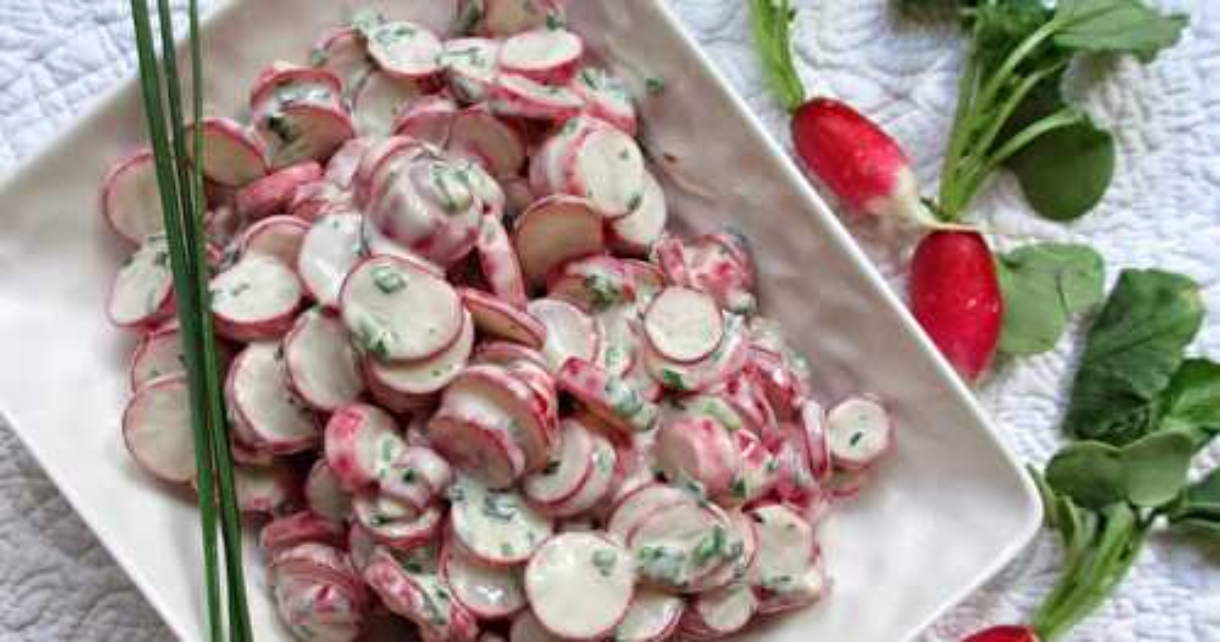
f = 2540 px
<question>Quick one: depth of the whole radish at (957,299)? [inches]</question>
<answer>About 26.3 in</answer>
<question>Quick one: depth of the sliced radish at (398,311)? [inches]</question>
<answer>About 23.6 in</answer>
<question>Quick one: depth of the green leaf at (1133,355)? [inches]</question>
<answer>About 26.7 in</answer>
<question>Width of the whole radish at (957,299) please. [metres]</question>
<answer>About 0.024 m</answer>
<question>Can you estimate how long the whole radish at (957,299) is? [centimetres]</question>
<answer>About 3.9 cm</answer>
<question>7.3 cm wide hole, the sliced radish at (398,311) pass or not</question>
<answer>Yes</answer>
